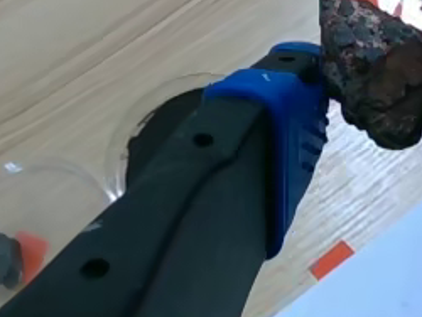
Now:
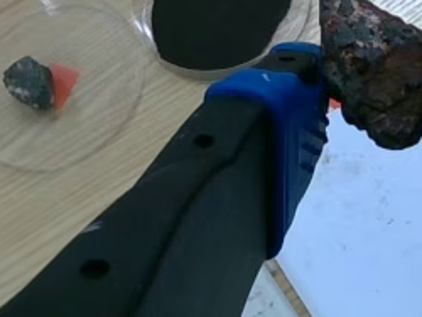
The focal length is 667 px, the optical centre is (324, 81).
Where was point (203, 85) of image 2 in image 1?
hidden
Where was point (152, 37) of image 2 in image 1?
hidden
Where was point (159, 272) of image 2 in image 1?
on the gripper
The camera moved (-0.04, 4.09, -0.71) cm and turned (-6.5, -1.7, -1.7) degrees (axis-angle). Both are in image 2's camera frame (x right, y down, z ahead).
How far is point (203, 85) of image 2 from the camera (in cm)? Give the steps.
In image 1: hidden, so can't triangulate
Depth by eye ≈ 31.9 cm
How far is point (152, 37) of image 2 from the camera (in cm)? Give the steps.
In image 1: hidden, so can't triangulate
Depth by eye ≈ 33.4 cm
